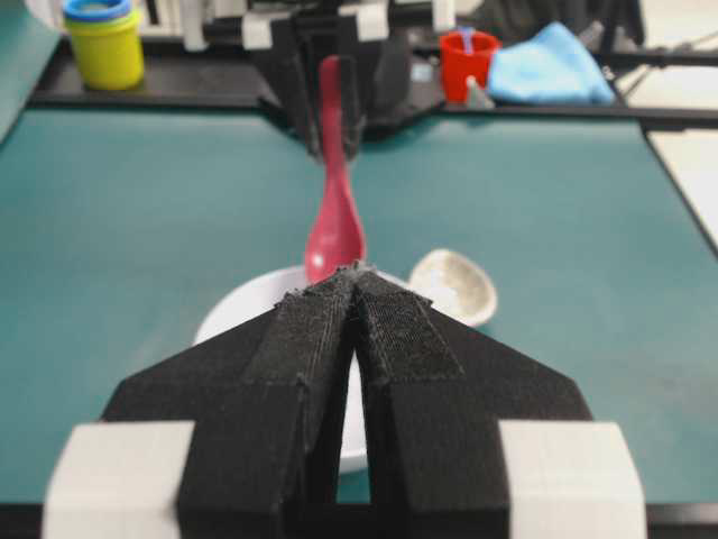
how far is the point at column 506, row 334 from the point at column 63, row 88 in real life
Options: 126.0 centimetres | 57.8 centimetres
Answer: 57.8 centimetres
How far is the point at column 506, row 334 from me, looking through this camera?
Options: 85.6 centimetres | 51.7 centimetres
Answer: 51.7 centimetres
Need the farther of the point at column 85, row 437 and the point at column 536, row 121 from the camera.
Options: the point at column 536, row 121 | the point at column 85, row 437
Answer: the point at column 536, row 121
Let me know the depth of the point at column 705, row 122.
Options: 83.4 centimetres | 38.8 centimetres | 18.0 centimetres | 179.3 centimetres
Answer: 83.4 centimetres
